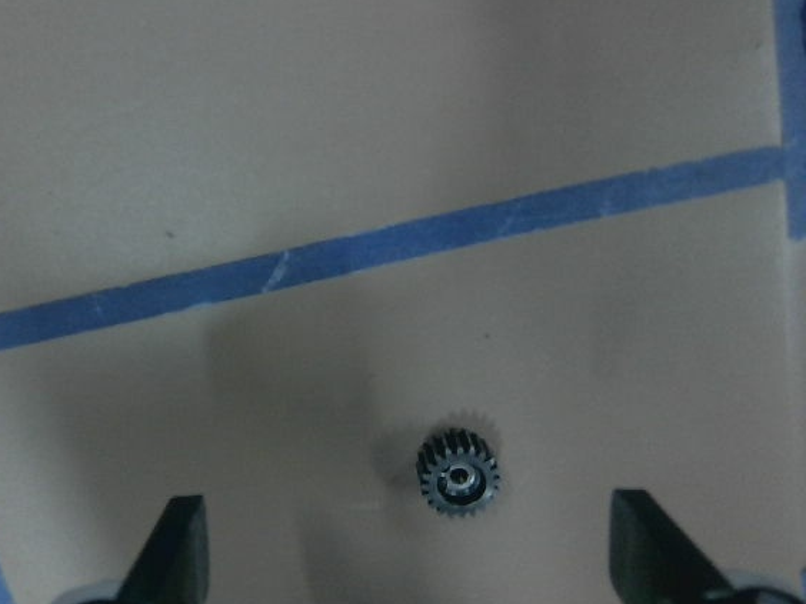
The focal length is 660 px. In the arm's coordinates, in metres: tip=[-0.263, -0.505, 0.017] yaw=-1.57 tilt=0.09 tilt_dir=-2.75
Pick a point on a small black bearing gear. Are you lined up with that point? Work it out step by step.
Small black bearing gear: at (458, 466)
Going straight down, the gripper lands at: (393, 454)
Gap right in the image: about 0.018 m
Gap up in the image: about -0.001 m
Image right, in the arm's axes = (cos(yaw), sin(yaw)) = (cos(-1.57), sin(-1.57)) = (0.001, -1.000)
Image up, in the arm's axes = (-sin(yaw), cos(yaw)) = (1.000, 0.001)
Move = gap right * image right + gap up * image up = 0.018 * (0.001, -1.000) + (-0.001) * (1.000, 0.001) = (-0.001, -0.018) m
Goal = tip + move = (-0.263, -0.505) + (-0.001, -0.018) = (-0.264, -0.523) m
Length of the move = sqrt((-0.001)^2 + (-0.018)^2) = 0.018 m
Lined up (within 0.02 m)? 0.018 < 0.02, so yes
